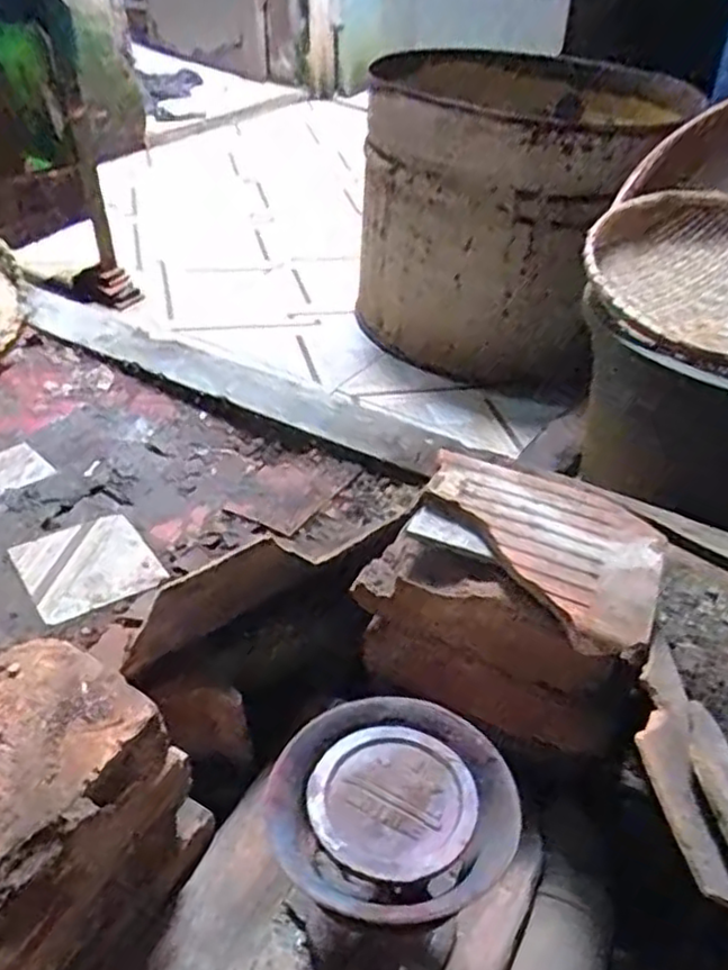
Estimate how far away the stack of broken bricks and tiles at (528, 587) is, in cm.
55.4
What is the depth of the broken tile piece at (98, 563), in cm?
79.5
